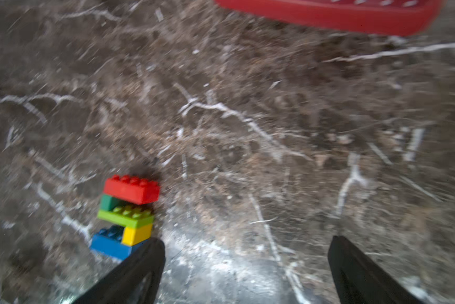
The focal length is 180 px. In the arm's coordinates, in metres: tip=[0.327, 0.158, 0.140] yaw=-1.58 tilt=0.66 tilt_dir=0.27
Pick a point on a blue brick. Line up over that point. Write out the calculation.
Blue brick: at (109, 246)
Spot straight below the gripper: (270, 207)
Offset right in the image: about -0.205 m
Offset up in the image: about -0.047 m
Image right, in the arm's axes = (cos(yaw), sin(yaw)) = (cos(-1.58), sin(-1.58)) = (-0.009, -1.000)
Image up, in the arm's axes = (-sin(yaw), cos(yaw)) = (1.000, -0.009)
Move = offset right * image right + offset up * image up = -0.205 * (-0.009, -1.000) + (-0.047) * (1.000, -0.009) = (-0.045, 0.205) m
Target = tip + move = (0.327, 0.158) + (-0.045, 0.205) = (0.282, 0.363) m
Distance to move = sqrt((-0.045)^2 + 0.205^2) = 0.210 m
Already lined up (within 0.02 m)? 0.210 >= 0.02, so no
